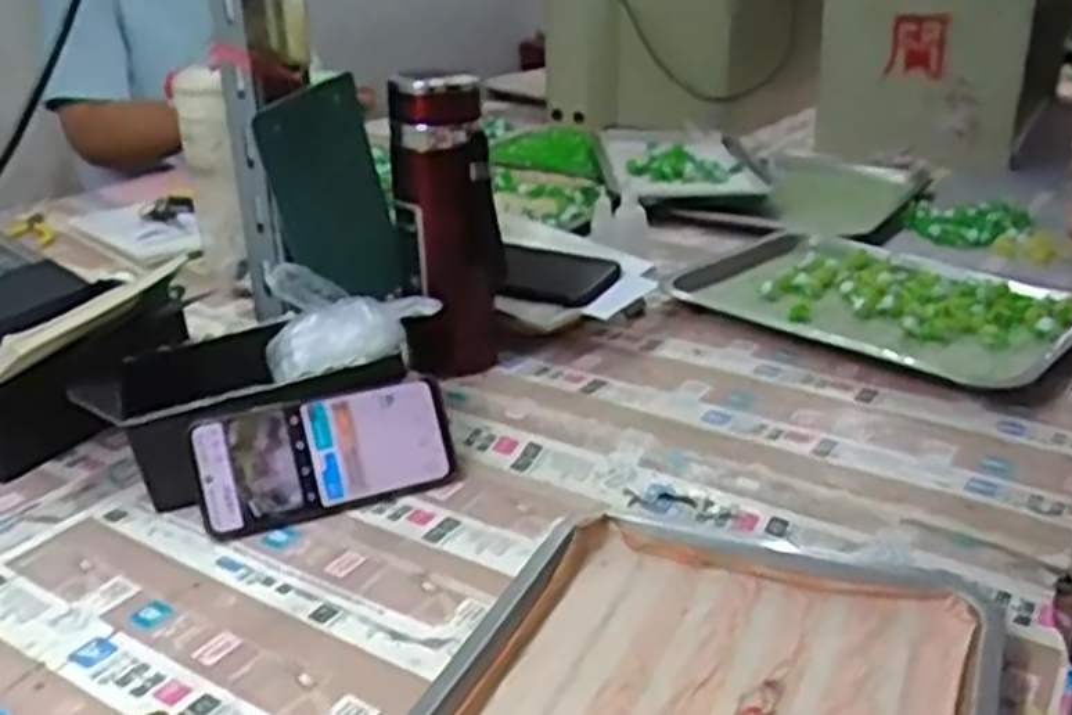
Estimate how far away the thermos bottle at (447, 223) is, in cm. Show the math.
Opposite edges: (434, 72), (462, 375)
Real span across the view ≈ 23.0 cm
Span in the image = √((462 − 434)² + (375 − 72)²) = 304 px
Focal length ≈ 990 px
Depth = focal length × real span ÷ span in the image = 990 × 23.0 ÷ 304 = 74.9 cm
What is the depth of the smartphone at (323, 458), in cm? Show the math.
Opposite edges: (197, 485), (449, 427)
Real span across the view ≈ 16.9 cm
Span in the image = √((449 − 197)² + (485 − 427)²) = 259 px
Depth = focal length × real span ÷ span in the image = 990 × 16.9 ÷ 259 = 64.6 cm
